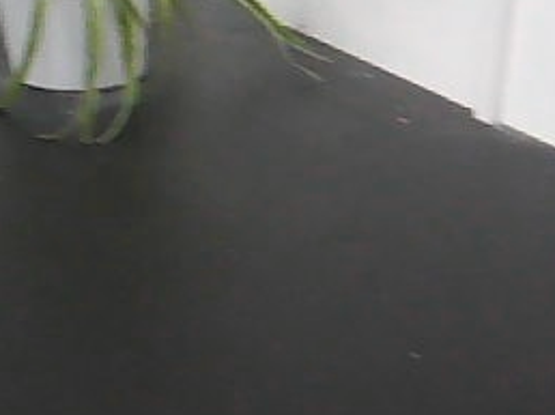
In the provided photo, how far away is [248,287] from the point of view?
2.491 ft

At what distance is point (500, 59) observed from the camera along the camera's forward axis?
3.475ft

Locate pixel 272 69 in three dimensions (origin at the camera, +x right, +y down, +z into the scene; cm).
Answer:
(-0.5, -15.9, 124.6)

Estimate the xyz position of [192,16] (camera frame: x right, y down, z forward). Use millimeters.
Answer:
(-112, -256, 1462)

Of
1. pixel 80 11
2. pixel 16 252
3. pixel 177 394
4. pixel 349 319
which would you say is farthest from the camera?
pixel 80 11

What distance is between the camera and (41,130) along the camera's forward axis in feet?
3.456

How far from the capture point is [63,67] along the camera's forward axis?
1146mm

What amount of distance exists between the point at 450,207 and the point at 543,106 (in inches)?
8.15

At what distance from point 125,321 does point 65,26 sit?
1.611ft

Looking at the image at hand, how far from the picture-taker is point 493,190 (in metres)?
0.912

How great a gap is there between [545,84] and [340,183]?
0.239m

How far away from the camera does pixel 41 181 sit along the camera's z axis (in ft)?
3.075

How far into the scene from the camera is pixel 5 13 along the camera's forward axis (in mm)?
1156

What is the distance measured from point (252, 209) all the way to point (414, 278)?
0.562 ft

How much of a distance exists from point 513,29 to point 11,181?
491 millimetres

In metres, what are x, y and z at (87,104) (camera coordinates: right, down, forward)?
(-0.175, -0.096, 1.017)

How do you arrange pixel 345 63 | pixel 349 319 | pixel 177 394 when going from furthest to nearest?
1. pixel 345 63
2. pixel 349 319
3. pixel 177 394

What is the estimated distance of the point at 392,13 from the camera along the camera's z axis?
4.018 ft

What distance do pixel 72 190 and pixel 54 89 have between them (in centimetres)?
27.5

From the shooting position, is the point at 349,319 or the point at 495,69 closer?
the point at 349,319

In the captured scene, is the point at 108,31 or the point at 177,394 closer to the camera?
the point at 177,394

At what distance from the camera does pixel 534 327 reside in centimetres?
69.9
